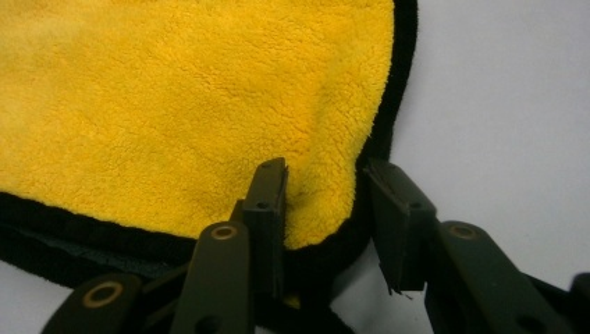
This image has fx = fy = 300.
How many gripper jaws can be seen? two
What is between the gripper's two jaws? the cloth's corner
What's the depth to the spot at pixel column 54, row 223? Report lengths in millimeters. Roughly is fine. 92 mm
Depth of the cloth seen at column 208, row 105 from the viewer? Report lengths in millimeters. Roughly is fine. 114 mm
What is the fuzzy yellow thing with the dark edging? a cloth, like a towel
